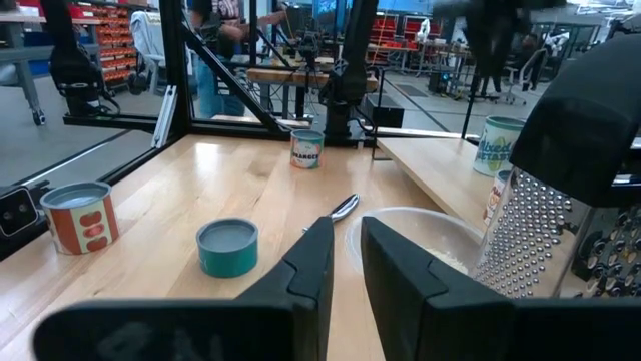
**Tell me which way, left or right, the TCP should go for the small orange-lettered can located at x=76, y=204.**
left

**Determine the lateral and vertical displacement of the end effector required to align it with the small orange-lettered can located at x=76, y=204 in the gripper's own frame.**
Left 267 mm; down 88 mm.

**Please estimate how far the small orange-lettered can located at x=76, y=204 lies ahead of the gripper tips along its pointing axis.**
Roughly 212 mm.

